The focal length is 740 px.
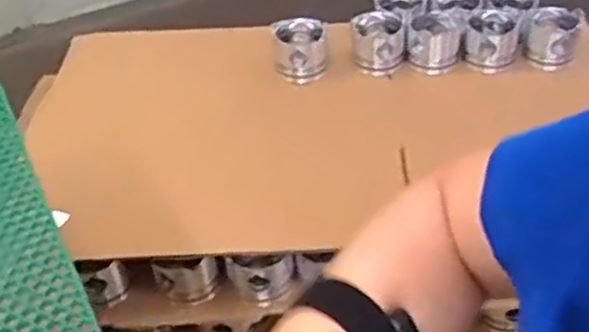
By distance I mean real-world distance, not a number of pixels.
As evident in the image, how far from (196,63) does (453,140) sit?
486 mm

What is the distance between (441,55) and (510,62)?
0.118 m

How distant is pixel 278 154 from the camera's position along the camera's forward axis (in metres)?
1.384

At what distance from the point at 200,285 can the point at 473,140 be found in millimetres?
582

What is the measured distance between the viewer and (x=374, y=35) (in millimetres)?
1269

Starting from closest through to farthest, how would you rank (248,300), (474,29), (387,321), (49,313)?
(387,321) < (49,313) < (248,300) < (474,29)

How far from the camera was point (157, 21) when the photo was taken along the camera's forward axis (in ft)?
7.403

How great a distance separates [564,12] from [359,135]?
42.2 cm

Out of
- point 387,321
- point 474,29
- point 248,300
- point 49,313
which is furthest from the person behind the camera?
point 474,29

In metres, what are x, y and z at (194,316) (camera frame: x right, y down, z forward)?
(-0.135, 0.203, 1.022)

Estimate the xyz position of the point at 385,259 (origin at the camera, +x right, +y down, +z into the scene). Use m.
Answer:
(0.049, 0.050, 0.397)

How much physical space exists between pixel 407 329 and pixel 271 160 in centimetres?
103.0

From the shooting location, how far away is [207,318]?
1024 millimetres

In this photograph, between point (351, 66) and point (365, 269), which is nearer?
point (365, 269)

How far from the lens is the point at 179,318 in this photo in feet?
3.329

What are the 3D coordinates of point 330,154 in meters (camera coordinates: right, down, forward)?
(0.068, -0.022, 1.390)

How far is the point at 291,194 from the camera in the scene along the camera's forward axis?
141.6 centimetres

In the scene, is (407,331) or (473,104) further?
(473,104)

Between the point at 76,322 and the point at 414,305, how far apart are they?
245mm

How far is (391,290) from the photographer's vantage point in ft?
1.288

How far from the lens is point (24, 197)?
24.20 inches

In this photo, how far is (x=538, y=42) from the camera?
124.7 cm
